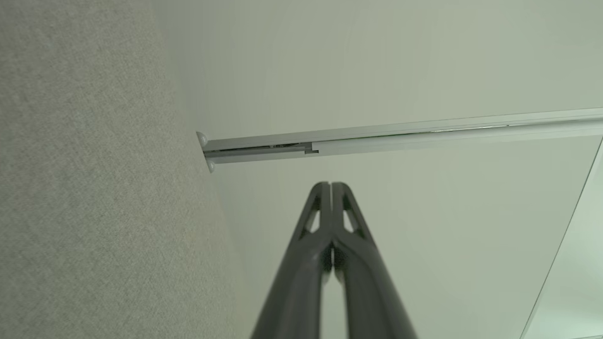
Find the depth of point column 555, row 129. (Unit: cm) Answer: 68.7 centimetres
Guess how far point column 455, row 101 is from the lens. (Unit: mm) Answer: 690 millimetres
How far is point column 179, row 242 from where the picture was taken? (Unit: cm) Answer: 31.6 centimetres
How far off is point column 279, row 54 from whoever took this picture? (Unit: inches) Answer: 26.0 inches
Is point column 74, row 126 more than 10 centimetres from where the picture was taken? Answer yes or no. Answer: yes
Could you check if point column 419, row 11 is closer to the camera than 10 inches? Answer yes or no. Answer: no
